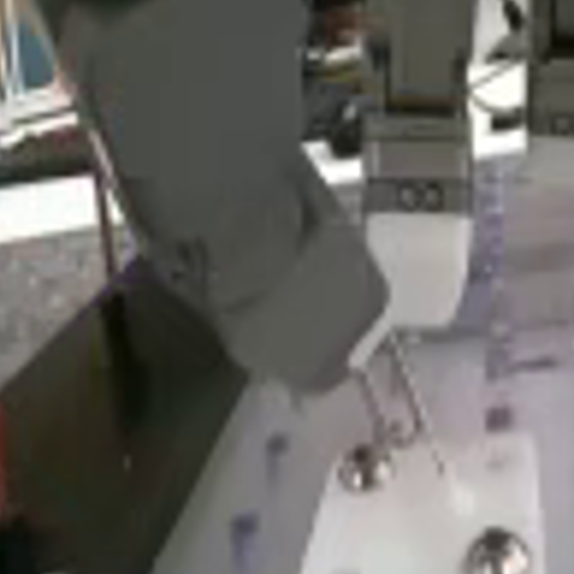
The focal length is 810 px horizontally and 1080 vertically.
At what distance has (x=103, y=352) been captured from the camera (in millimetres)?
239

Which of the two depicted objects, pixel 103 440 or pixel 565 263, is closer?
pixel 103 440

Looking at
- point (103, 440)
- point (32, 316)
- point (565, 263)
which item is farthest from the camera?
point (32, 316)

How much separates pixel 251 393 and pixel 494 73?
725mm

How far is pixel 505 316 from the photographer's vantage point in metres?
0.22

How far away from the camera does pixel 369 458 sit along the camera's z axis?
0.16 metres

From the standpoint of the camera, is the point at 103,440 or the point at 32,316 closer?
the point at 103,440

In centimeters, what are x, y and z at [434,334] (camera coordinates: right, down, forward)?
(4.0, 1.0, 21.9)

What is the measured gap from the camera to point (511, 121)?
66.4 centimetres

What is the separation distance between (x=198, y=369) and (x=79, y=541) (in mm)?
57

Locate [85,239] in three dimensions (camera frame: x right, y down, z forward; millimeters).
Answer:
(-88, -17, 380)

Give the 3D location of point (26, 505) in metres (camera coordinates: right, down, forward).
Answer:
(-0.052, 0.033, 0.180)

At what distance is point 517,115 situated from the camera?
66.7cm

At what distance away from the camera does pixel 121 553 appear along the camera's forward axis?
15.8 cm

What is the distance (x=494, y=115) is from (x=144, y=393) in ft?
1.78

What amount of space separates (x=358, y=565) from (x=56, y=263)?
0.843 ft

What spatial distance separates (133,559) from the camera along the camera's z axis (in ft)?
0.52

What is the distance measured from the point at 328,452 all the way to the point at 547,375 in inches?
2.06

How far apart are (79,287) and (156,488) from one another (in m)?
0.17

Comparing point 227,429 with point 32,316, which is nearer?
point 227,429

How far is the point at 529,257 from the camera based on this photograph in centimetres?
24.7

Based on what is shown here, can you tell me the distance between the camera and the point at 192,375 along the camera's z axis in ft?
0.70

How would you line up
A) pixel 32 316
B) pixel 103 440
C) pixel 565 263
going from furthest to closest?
pixel 32 316 → pixel 565 263 → pixel 103 440
